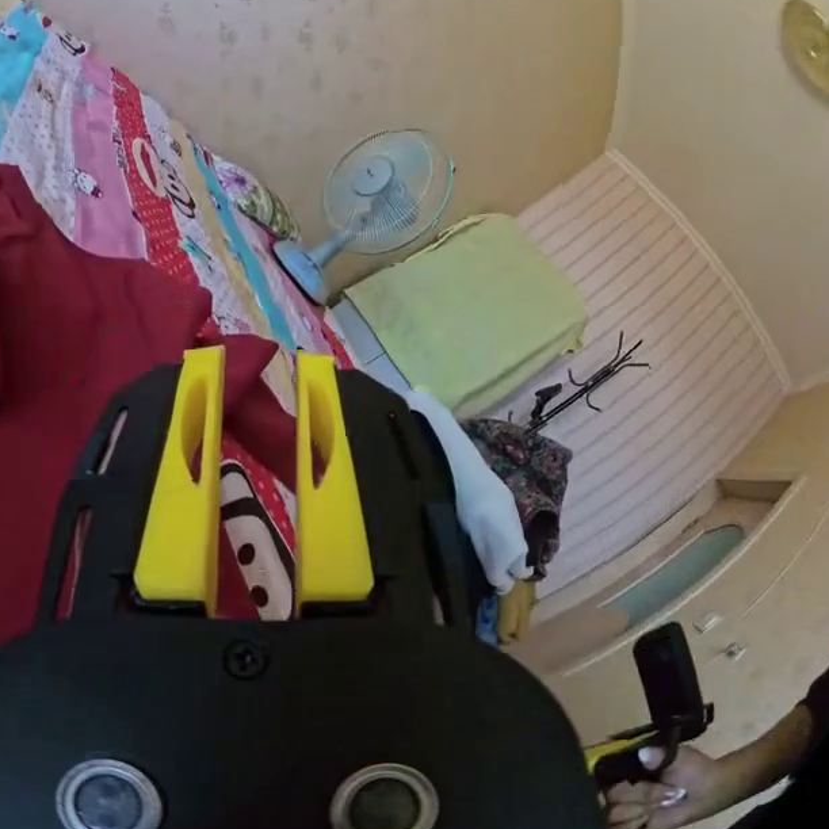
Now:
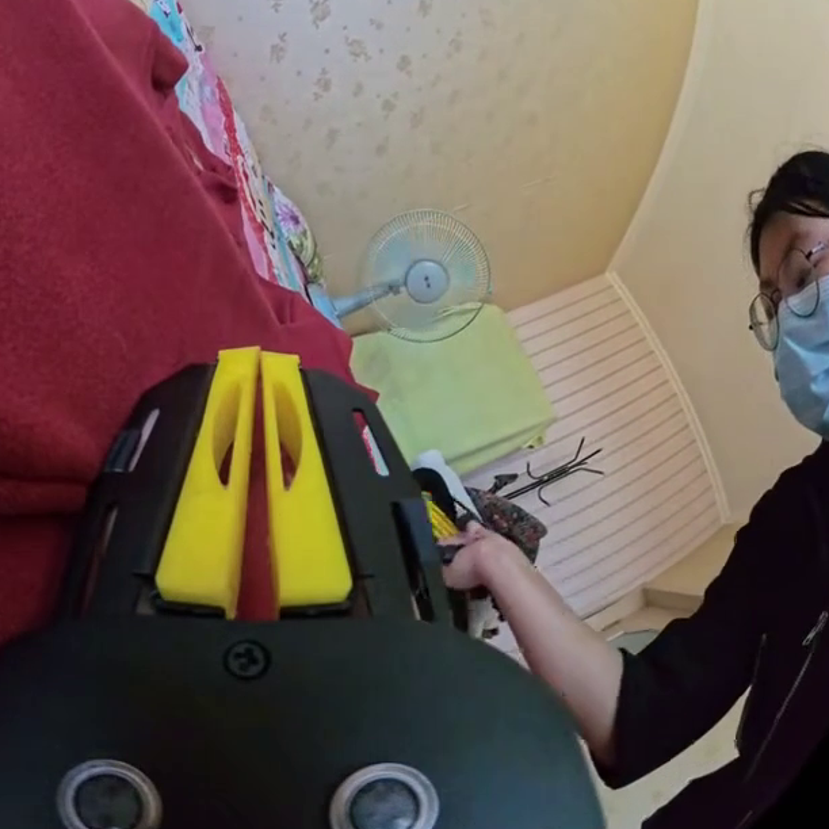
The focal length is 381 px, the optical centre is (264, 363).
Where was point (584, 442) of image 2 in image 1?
[624, 336]
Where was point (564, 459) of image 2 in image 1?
[606, 359]
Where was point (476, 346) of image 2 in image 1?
[487, 259]
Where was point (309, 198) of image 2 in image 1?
[257, 155]
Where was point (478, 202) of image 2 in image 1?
[443, 108]
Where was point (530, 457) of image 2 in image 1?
[570, 363]
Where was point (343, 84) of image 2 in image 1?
[248, 31]
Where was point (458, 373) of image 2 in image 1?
[475, 292]
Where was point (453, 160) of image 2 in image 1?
[398, 72]
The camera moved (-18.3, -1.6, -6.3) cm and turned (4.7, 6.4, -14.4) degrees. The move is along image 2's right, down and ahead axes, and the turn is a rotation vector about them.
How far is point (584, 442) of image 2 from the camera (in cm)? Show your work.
Same point in image 1: (624, 336)
Lens distortion: too large to triangulate
Depth by eye ≈ 222.6 cm
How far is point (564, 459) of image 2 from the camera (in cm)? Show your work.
Same point in image 1: (606, 359)
Lens distortion: too large to triangulate
Depth by eye ≈ 221.4 cm
